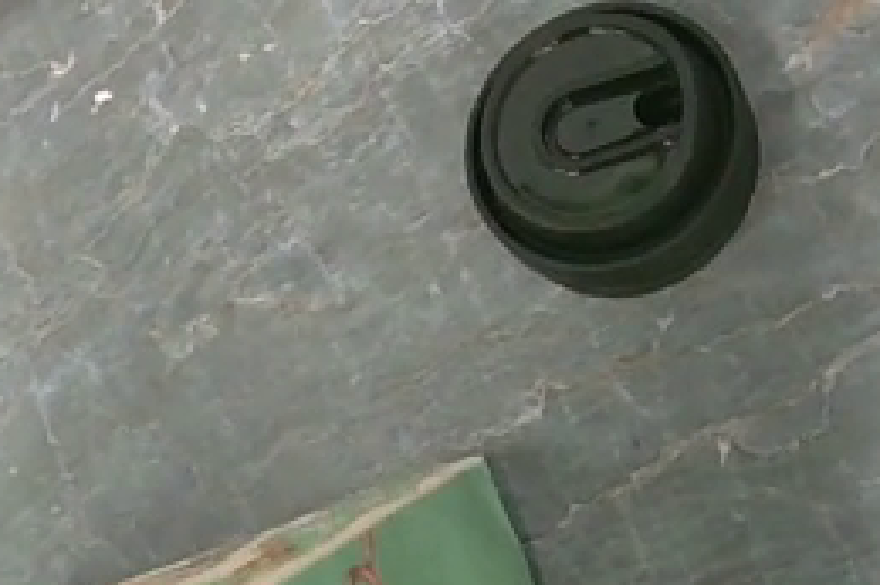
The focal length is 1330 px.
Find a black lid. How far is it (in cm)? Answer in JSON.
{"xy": [610, 164], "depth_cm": 40.5}
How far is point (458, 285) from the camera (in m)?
0.47
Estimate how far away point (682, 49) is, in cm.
39.3
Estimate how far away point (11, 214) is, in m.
0.55
